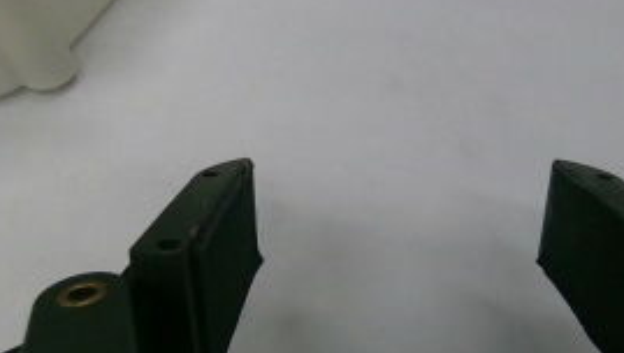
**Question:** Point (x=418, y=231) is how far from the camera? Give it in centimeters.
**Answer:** 12.3 cm.

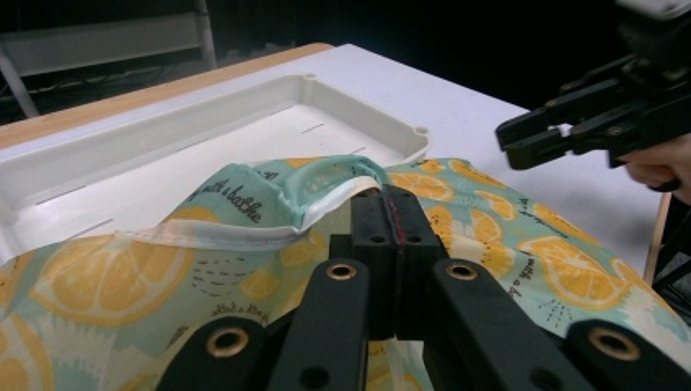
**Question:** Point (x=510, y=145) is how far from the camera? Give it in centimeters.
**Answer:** 27.8 cm.

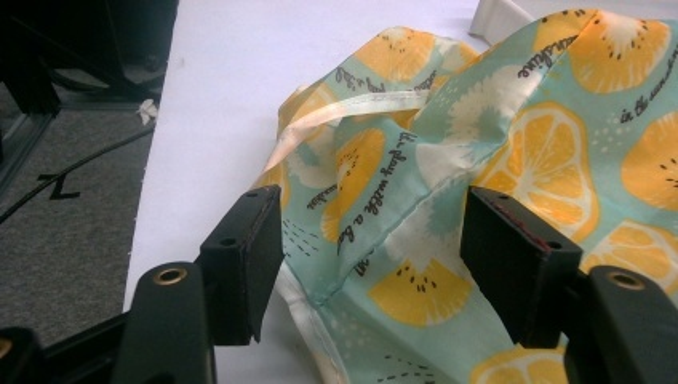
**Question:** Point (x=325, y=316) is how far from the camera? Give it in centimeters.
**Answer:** 10.9 cm.

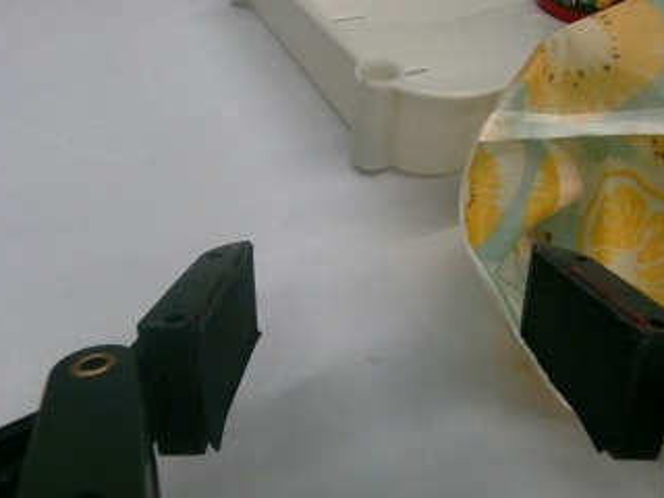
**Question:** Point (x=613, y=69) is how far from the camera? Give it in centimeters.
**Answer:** 10.3 cm.

